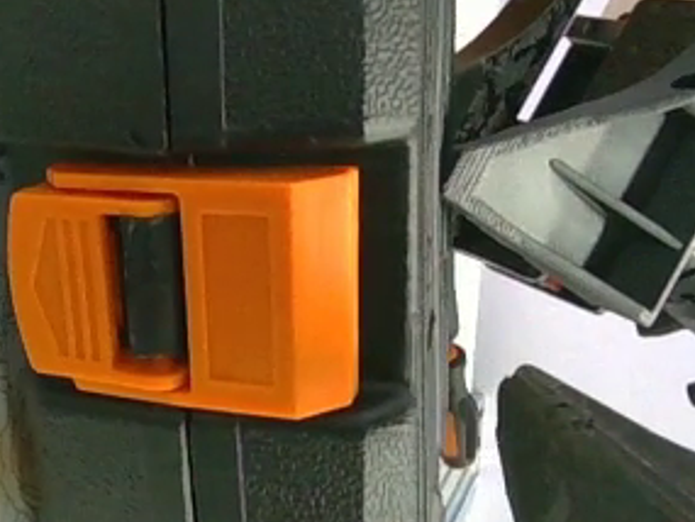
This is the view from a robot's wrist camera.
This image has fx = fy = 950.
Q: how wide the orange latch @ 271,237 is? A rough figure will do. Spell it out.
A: thirty-seven millimetres
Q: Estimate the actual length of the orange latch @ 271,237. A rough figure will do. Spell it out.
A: fifty-five millimetres
